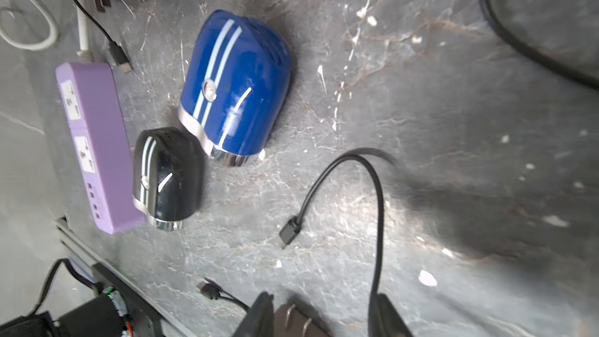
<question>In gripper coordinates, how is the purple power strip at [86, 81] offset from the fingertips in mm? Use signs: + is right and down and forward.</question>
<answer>(-225, -35, +184)</answer>
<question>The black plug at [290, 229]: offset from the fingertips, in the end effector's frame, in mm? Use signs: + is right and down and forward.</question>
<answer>(-23, +24, +64)</answer>
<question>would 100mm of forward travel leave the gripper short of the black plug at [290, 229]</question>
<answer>no</answer>
